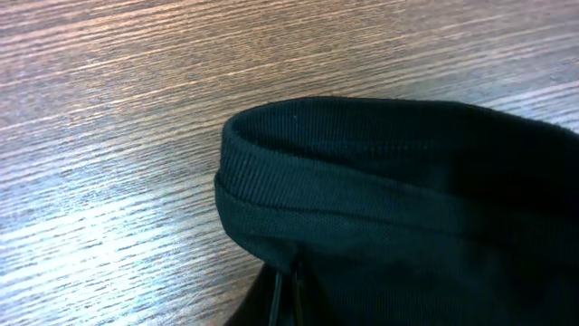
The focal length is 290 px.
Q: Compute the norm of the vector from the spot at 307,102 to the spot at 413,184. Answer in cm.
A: About 4.8 cm.
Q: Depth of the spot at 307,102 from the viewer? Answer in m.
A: The depth is 0.102 m.
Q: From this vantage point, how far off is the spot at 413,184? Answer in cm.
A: The depth is 10.5 cm.
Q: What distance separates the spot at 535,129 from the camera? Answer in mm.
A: The depth is 96 mm.
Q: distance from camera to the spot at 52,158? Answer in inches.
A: It's roughly 3.9 in from the lens.
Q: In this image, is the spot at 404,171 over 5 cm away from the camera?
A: Yes.
